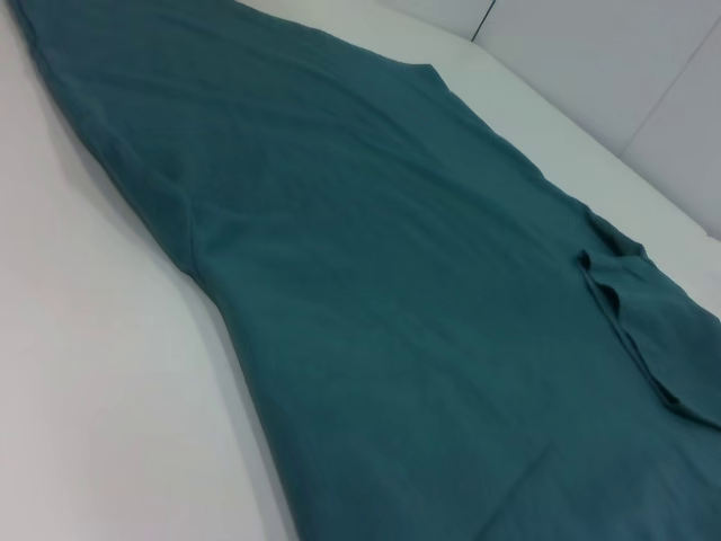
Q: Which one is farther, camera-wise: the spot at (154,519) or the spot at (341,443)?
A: That's the spot at (341,443).
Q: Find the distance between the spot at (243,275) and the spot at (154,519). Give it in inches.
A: approx 5.5 inches
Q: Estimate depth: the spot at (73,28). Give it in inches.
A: About 18.8 inches.
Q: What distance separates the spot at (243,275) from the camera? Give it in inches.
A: Maybe 13.1 inches.
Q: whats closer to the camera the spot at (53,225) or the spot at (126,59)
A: The spot at (53,225) is in front.
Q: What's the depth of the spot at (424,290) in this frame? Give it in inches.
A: 16.2 inches, roughly.
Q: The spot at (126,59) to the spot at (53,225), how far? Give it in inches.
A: It comes to 8.6 inches.
